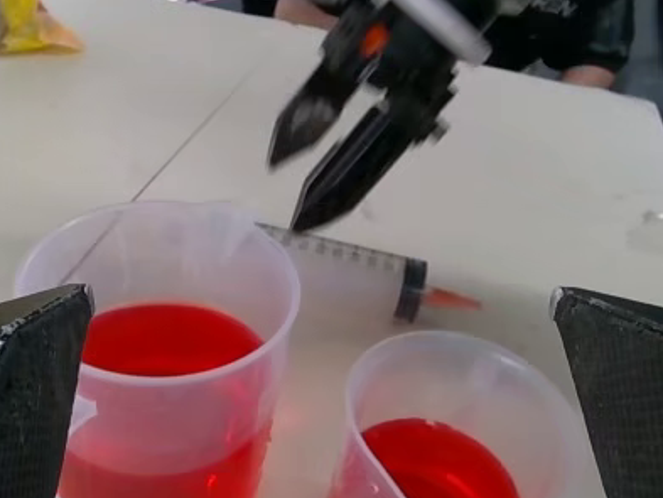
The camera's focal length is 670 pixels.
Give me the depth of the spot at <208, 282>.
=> 26.2 cm
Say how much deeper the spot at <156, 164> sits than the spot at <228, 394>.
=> 26.3 cm
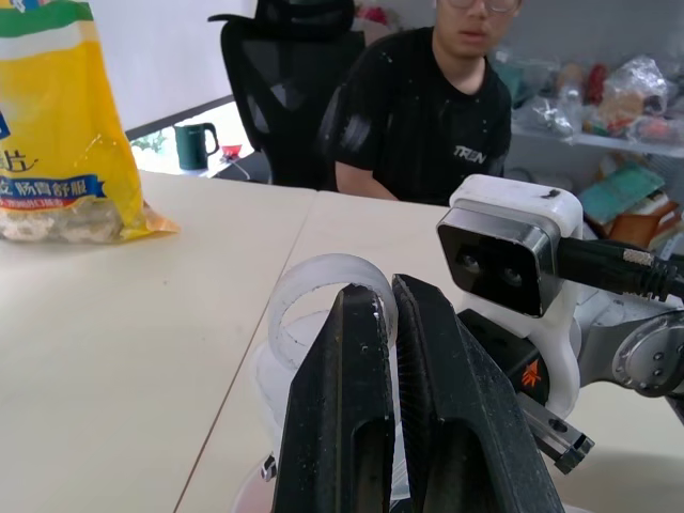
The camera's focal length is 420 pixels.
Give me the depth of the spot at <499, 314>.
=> 17.9 cm
